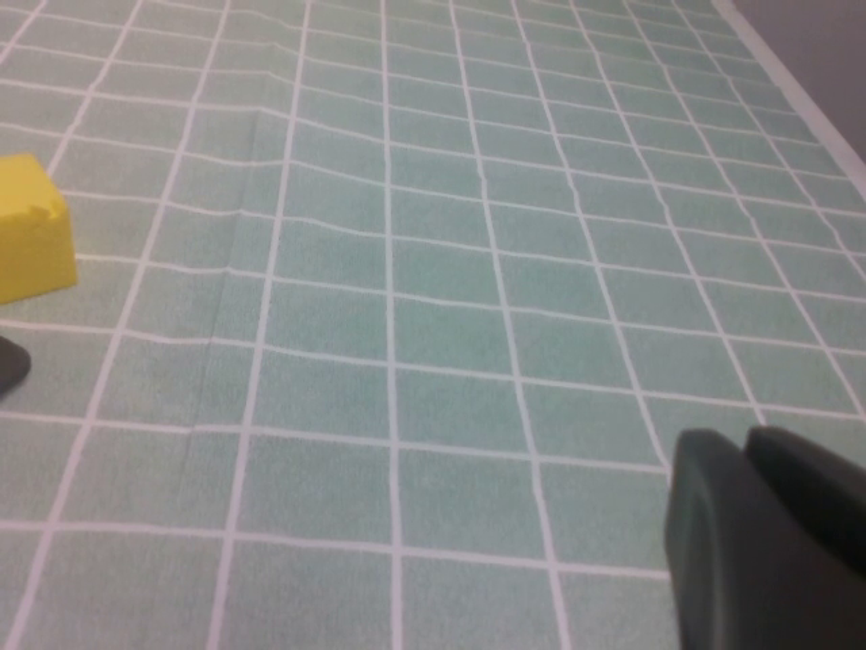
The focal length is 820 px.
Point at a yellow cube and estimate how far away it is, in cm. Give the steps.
Position in the image: (27, 225)
Endpoints: (38, 161), (38, 295)
Size in pixels = 295 - 161 = 134 px
Physical size ≈ 5.0 cm
Depth = focal length * physical size / size in pixels = 820 * 5.0 / 134 = 30.6 cm
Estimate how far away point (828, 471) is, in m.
0.100
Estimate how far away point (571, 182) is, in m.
0.462
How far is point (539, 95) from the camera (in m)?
0.536
